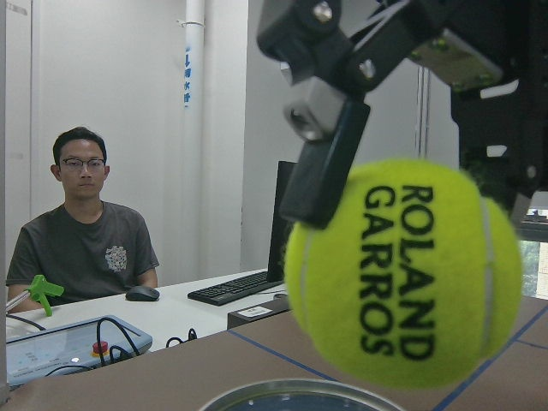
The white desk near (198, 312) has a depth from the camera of 1.17 m.
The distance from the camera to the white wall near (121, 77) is 2.50 m.
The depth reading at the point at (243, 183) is 2.40 m.
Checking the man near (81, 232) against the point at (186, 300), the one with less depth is the point at (186, 300).
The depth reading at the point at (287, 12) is 0.11 m.
